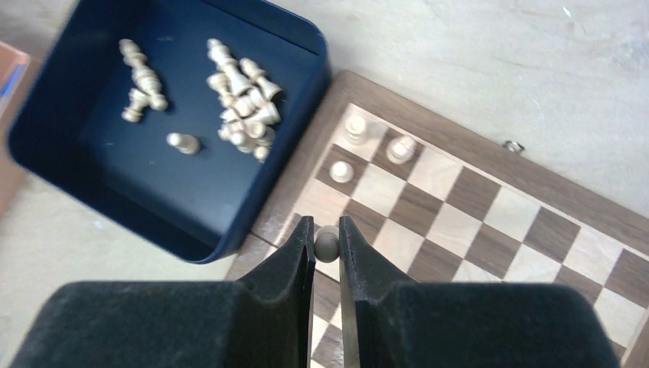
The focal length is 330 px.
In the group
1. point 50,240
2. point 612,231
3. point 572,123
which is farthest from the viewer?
point 50,240

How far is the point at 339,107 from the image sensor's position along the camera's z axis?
251 mm

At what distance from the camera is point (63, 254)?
0.291 meters

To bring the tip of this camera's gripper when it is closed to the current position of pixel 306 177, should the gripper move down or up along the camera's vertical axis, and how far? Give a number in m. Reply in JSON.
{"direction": "up", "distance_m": 0.024}

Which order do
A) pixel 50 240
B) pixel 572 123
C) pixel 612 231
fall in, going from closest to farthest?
pixel 612 231
pixel 572 123
pixel 50 240

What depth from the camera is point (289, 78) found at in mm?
279

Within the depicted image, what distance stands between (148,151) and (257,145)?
0.101 metres

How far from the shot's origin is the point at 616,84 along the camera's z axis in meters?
0.259

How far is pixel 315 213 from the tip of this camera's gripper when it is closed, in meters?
0.098

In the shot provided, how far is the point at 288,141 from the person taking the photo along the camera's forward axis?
233 millimetres

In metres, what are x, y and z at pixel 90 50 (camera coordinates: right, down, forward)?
(-0.193, -0.111, 0.264)

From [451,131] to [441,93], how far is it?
0.045 metres

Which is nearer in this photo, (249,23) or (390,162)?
(390,162)

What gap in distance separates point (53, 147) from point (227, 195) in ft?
0.486

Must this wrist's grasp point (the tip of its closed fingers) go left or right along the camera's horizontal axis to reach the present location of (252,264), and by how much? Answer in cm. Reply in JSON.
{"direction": "left", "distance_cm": 5.7}

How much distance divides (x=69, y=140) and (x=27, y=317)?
160mm

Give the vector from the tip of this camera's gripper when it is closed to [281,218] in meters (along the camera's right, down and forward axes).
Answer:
(-0.035, 0.007, 0.100)

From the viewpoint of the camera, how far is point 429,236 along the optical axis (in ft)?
0.787

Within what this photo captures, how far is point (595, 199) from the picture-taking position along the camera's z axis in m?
0.232

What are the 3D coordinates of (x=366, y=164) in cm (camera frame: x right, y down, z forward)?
(2.6, -1.9, 24.7)

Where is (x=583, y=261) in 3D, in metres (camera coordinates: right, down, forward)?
(0.177, 0.050, 0.230)

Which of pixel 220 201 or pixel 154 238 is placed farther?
pixel 220 201

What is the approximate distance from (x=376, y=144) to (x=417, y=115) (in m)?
0.037

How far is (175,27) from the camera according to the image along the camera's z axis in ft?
0.954

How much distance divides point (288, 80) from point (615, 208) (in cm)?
26.2

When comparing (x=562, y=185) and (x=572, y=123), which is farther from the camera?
(x=572, y=123)

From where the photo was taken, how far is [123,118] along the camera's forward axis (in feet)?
0.952
